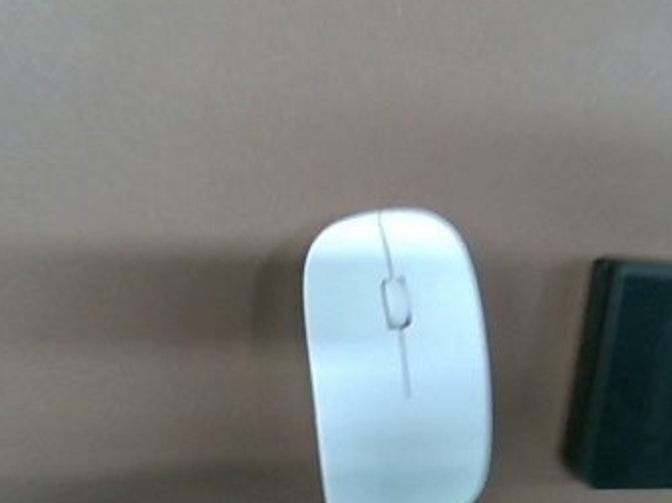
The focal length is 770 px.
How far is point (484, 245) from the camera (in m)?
0.26
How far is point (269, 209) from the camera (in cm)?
24.6
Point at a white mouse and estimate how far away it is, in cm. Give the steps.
Location: (396, 331)
Edges: (313, 380), (487, 362)
Size in the image = √((487 - 313)² + (380 - 362)²) = 175 px
Real size ≈ 5.8 cm
Distance = focal length · real size / size in the image = 770 · 5.8 / 175 = 25.5 cm
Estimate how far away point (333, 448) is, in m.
0.24
